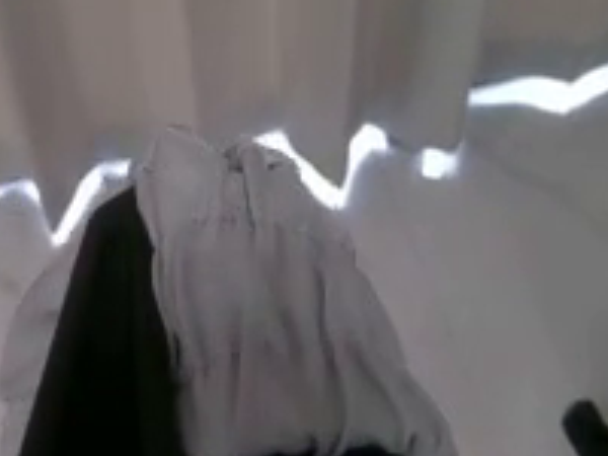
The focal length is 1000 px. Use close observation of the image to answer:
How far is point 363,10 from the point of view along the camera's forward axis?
129.9 cm

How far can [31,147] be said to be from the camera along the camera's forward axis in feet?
4.28

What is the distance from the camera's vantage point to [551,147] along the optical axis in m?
1.54

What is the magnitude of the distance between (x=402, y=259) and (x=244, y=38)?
0.37m

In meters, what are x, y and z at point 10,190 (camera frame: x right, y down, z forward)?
(-0.439, -0.058, 1.439)

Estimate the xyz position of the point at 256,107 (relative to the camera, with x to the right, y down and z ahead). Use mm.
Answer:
(-72, -173, 1447)

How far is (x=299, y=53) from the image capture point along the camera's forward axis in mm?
1344

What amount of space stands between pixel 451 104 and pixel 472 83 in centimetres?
12.1

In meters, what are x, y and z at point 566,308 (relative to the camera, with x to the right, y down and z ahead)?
(0.330, 0.106, 1.380)

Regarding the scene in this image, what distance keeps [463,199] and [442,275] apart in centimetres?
13.5

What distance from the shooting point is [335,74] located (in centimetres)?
134.2

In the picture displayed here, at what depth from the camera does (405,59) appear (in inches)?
54.87

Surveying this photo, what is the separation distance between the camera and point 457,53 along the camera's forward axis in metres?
1.37

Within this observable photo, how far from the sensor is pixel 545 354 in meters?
1.34

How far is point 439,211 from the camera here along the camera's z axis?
4.818 ft
